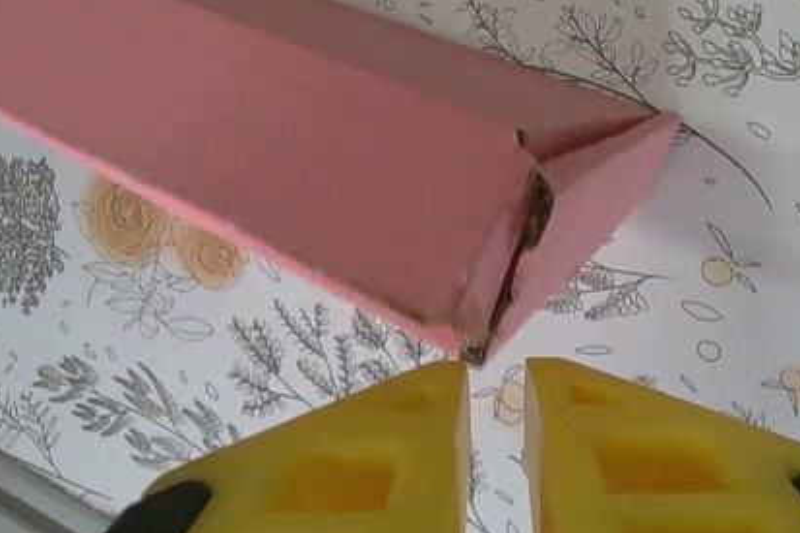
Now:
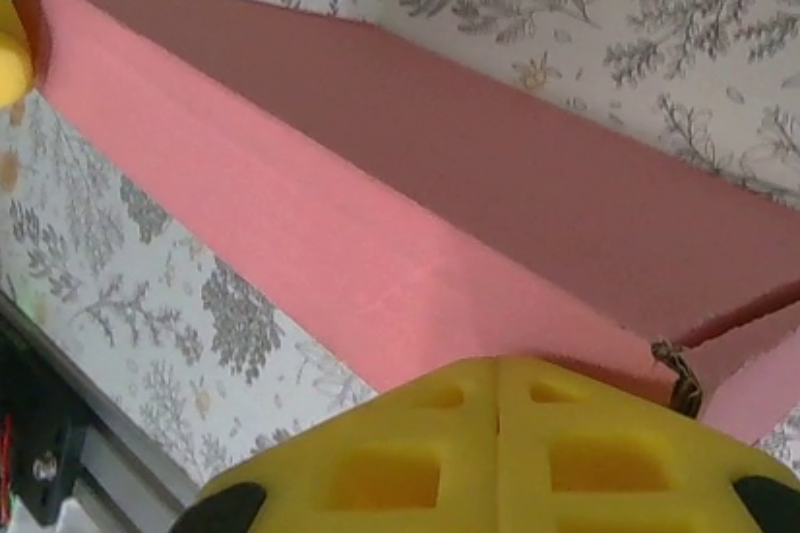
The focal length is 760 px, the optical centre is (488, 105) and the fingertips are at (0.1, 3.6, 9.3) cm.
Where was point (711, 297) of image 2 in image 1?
[548, 117]
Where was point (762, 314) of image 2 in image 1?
[584, 144]
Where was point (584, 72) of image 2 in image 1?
out of view
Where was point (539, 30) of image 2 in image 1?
out of view
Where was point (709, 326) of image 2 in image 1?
[552, 137]
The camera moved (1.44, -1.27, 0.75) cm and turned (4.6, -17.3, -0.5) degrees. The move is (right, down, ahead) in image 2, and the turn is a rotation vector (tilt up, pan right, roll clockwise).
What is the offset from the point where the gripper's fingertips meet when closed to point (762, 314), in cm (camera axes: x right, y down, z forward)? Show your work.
Match in image 1: (584, 144)
Lens distortion: small
Corrected for the turn = (584, 144) rotated by (-4.6, 17.3, 0.5) degrees = (836, 214)
Disparity in y = 214 - 314 = -100 px
Pixels from centre = 214 - 105 = 109 px
Depth = (focal length * move down - pixels from centre * move ahead) / disparity = (760 * (-1.27) - 109 * 0.75) / (-100) = (-965.2 - 81.75) / (-100) = -1046.95 / (-100) = 10.5 cm
Right of the camera = (x - centre x) * depth / focal length = (762 - 488) * 10.5 / 760 = 3.8 cm
Down from the camera = (y - centre y) * depth / focal length = (314 - 105) * 10.5 / 760 = 2.9 cm
From the fingertips = (right, down, depth) - fingertips = (3.8, 2.9, 10.5) - (0.1, 3.6, 9.3) = (3.7, -0.7, 1.2) cm
Between the fingers? maybe
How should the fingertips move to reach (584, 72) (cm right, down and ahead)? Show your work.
Match in image 1: out of view, so can't triangulate
Depth ~ 24.3 cm
Right of the camera = (x - centre x) * depth / focal length = (584 - 488) * 24.3 / 760 = 3.1 cm
Down from the camera = (y - centre y) * depth / focal length = (72 - 105) * 24.3 / 760 = -1.1 cm
From the fingertips = (right, down, depth) - fingertips = (3.1, -1.1, 24.3) - (0.1, 3.6, 9.3) = (3.0, -4.7, 15.0) cm
Between the fingers? no
